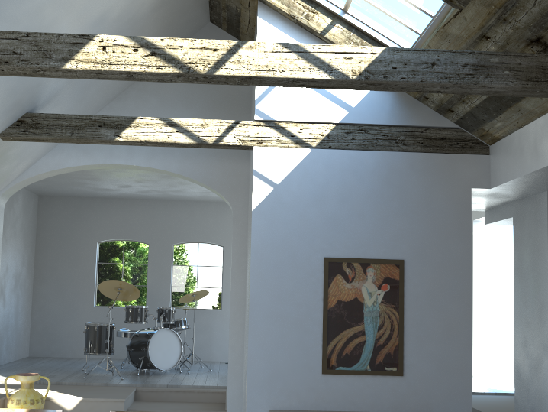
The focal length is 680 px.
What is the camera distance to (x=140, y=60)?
4.29 m

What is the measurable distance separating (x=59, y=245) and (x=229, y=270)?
315 centimetres

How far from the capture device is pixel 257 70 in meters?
4.34

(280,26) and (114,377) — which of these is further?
(114,377)

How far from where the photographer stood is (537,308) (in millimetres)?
6481

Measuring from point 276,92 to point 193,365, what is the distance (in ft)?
21.1

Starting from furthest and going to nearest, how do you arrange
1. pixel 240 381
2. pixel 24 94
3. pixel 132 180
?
pixel 132 180, pixel 240 381, pixel 24 94

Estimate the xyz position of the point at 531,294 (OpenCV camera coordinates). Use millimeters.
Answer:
(2501, 862, 6624)

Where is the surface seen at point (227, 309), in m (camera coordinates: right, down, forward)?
(-0.85, 1.91, 12.40)

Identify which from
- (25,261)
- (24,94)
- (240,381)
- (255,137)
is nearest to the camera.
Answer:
(24,94)

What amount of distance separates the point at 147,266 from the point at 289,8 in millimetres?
7256

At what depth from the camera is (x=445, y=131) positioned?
643cm

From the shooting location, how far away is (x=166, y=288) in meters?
12.4

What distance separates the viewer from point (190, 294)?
10555 mm

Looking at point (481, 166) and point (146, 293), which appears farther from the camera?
point (146, 293)

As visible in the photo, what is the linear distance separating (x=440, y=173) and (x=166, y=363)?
5480 millimetres

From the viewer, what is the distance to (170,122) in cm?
627

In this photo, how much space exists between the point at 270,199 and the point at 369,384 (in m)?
1.89

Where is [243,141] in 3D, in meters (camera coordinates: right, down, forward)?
(-0.29, -0.59, 6.29)

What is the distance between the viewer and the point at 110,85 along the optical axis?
7.13m

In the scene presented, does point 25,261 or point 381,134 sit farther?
point 25,261

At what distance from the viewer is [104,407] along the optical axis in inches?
306

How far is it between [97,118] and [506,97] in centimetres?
355
